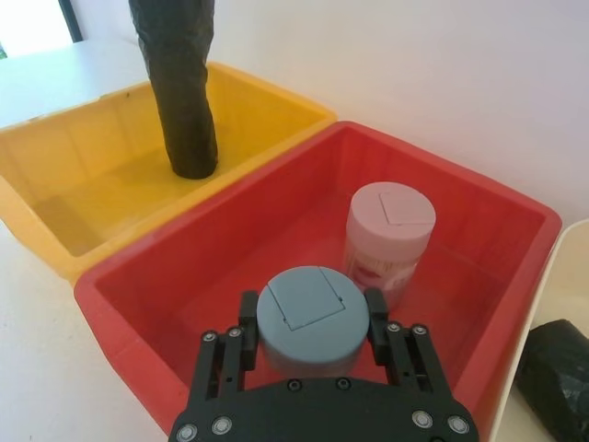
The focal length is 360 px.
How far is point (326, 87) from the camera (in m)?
0.384
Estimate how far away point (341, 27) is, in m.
0.339
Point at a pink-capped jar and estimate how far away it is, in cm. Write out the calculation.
Pixel: (388, 239)
Edge pixels: (347, 217), (421, 255)
Size in pixels = √((421 − 347)² + (255 − 217)²) = 83 px
Physical size ≈ 4.7 cm
Depth = focal length × physical size / size in pixels = 360 × 4.7 / 83 = 20.4 cm
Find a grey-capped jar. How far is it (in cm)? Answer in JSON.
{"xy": [312, 316], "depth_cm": 15.7}
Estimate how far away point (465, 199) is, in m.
0.257
